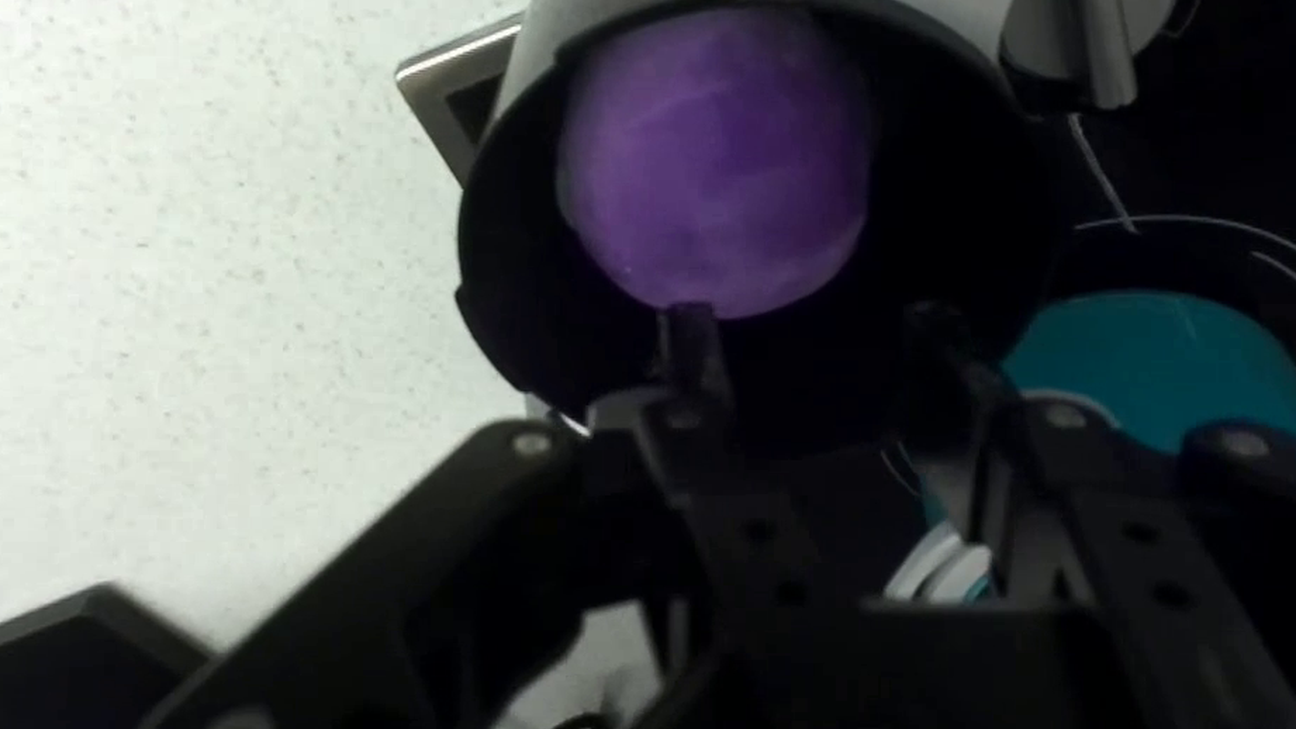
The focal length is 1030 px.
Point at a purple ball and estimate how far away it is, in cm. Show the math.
Pixel: (719, 125)
Edge pixels: (559, 162), (868, 162)
Span in pixels = 868 − 559 = 309 px
Physical span ≈ 6.5 cm
Depth = focal length × physical span ÷ span in pixels = 1030 × 6.5 ÷ 309 = 21.7 cm
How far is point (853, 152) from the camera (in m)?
0.21
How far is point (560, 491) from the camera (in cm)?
11.5
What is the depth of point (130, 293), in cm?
33.5
